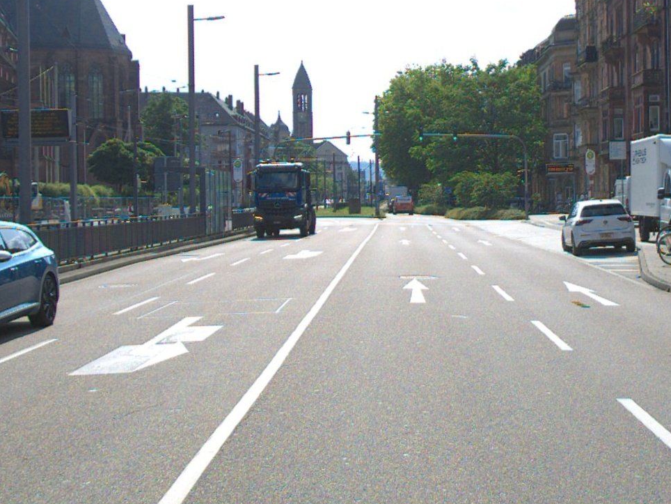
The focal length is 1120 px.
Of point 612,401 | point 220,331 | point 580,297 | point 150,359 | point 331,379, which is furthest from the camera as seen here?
point 580,297

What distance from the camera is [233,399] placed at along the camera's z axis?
9.33 meters

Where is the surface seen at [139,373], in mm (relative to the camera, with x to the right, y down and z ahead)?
(-1883, 1116, 11110)

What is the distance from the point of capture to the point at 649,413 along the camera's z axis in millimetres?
8545

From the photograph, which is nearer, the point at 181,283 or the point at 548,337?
the point at 548,337

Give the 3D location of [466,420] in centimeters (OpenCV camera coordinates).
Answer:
(96, 118, 825)

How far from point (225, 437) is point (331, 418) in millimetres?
942

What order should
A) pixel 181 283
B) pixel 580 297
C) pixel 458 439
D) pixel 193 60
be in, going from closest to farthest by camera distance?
pixel 458 439 → pixel 580 297 → pixel 181 283 → pixel 193 60

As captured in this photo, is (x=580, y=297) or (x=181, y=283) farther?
(x=181, y=283)

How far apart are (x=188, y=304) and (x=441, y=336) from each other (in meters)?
6.47

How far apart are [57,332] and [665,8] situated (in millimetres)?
57523

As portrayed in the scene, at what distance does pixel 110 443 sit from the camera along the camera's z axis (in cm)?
777

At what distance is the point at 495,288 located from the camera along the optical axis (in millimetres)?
20879

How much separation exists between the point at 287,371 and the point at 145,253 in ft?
80.7

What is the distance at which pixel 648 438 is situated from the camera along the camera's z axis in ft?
25.0

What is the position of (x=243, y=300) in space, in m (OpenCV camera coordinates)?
(-1.54, 0.76, 19.11)

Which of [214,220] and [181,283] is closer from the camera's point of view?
[181,283]

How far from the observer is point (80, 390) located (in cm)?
1013

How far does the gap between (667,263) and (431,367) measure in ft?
52.6

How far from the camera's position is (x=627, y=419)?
8.20 metres

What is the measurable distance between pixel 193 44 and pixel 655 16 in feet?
112

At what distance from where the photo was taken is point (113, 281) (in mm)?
25648

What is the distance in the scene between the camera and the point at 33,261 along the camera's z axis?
15.1 meters
